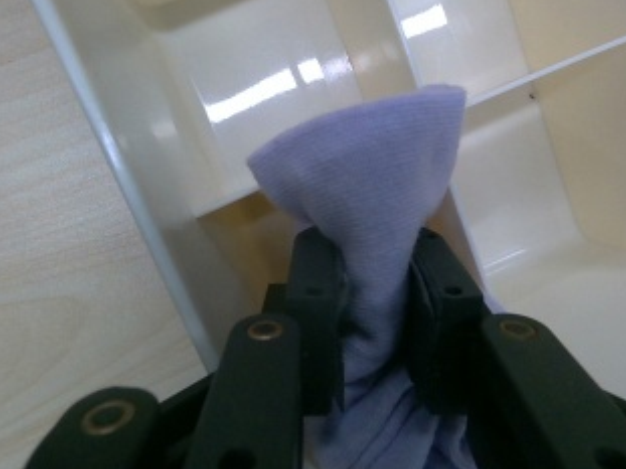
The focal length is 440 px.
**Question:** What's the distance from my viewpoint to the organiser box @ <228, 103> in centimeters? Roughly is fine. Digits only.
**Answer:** 14

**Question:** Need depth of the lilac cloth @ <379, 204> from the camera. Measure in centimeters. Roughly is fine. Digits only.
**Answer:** 8

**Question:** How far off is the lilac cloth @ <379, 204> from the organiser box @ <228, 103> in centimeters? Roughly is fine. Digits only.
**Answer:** 8

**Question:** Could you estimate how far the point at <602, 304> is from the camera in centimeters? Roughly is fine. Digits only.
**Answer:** 12

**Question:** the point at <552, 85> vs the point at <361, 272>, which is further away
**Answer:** point at <552, 85>

